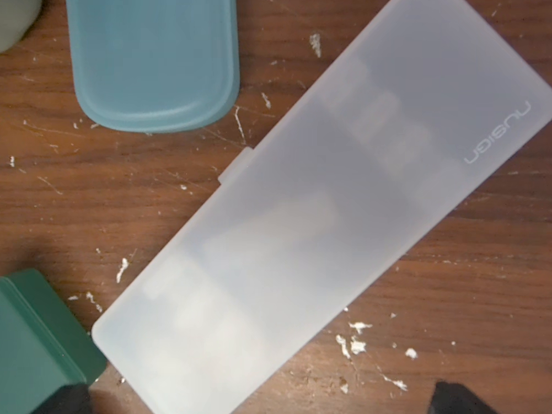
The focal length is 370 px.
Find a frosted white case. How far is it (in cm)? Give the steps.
Position in the image: (429, 101)
Edge pixels: (135, 389), (496, 33)
Size in the image = √((496 - 135)² + (389 - 33)²) = 507 px
Real size ≈ 19.5 cm
Distance = focal length · real size / size in the image = 370 · 19.5 / 507 = 14.2 cm
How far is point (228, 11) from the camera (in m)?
0.16
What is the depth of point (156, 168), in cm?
18.6
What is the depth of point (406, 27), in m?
0.14
